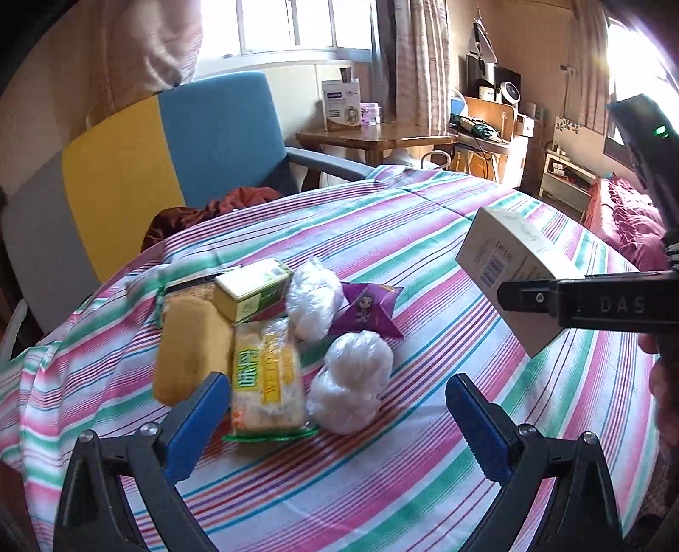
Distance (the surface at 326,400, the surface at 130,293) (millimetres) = 269
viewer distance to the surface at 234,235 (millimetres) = 321
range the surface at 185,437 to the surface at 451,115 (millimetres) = 1816
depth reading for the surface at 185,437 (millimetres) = 67
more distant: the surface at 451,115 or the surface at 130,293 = surface at 451,115
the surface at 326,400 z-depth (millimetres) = 149
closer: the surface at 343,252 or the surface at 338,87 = surface at 343,252
